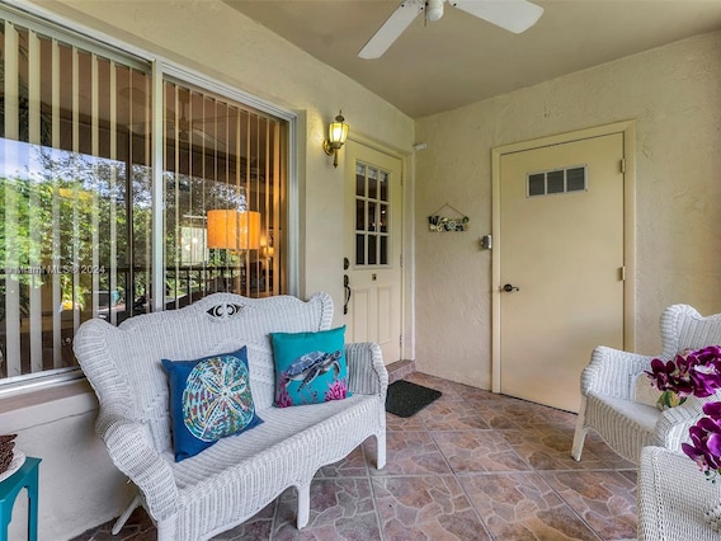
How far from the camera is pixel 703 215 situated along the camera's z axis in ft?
7.41

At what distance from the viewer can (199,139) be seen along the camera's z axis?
6.73 feet

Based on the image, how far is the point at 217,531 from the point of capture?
1.19m

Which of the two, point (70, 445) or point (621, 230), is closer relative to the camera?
point (70, 445)

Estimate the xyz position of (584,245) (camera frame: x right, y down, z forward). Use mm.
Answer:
(1662, -184, 2649)

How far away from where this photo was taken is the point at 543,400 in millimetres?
2824

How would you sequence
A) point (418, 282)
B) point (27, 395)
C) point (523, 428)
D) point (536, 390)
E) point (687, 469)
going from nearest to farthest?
point (687, 469), point (27, 395), point (523, 428), point (536, 390), point (418, 282)

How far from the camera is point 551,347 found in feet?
9.17

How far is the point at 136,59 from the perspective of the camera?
5.72 ft

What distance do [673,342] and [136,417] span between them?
268cm

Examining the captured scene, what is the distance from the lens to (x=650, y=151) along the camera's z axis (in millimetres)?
2419

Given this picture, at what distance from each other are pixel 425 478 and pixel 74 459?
1637mm

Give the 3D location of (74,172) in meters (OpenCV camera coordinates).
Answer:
(-1.34, -0.46, 1.57)

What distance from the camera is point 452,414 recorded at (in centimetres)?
262

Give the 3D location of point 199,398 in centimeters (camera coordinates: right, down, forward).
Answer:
(-68, 54, 145)

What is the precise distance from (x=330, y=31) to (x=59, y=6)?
1373mm

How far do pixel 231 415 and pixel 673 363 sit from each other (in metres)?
1.58

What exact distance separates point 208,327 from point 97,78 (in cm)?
133

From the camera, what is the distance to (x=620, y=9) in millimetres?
2002

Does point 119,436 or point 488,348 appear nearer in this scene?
point 119,436

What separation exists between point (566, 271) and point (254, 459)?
2.54 meters

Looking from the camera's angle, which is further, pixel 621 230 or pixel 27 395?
pixel 621 230

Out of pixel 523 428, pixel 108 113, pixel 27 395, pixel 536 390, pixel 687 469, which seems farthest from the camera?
pixel 536 390
